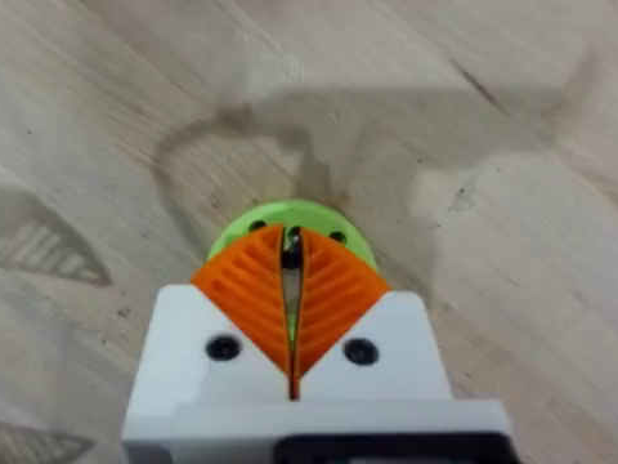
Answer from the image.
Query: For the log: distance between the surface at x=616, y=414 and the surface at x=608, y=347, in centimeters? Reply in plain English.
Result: distance from the surface at x=616, y=414 to the surface at x=608, y=347 is roughly 4.1 cm
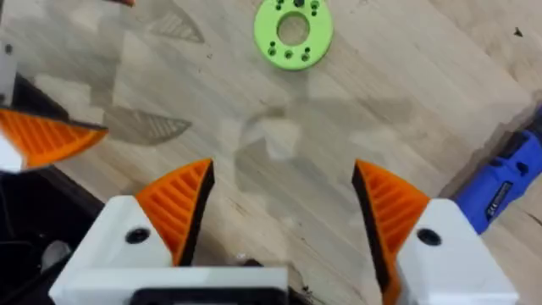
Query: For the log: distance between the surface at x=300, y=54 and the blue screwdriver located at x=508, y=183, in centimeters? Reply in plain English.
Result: distance from the surface at x=300, y=54 to the blue screwdriver located at x=508, y=183 is roughly 28.1 cm
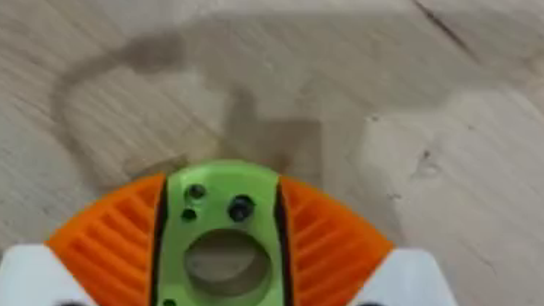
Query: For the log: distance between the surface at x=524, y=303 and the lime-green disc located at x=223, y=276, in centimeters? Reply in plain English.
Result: distance from the surface at x=524, y=303 to the lime-green disc located at x=223, y=276 is roughly 13.7 cm
